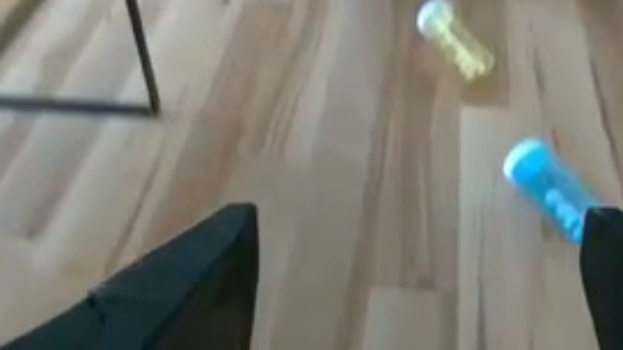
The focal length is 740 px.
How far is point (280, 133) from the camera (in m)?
0.462
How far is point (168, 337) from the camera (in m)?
0.068
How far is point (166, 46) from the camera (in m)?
0.534
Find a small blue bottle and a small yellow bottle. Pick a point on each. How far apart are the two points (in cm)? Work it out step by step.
Small blue bottle: pixel (550, 191), depth: about 40.4 cm
Small yellow bottle: pixel (456, 42), depth: about 51.2 cm
Difference across the image: about 9.9 cm
Depth difference = 51.2 - 40.4 = 10.8 cm
Total distance = sqrt(difference across the image^2 + depth difference^2) = sqrt(9.9^2 + 10.8^2) = 14.7 cm
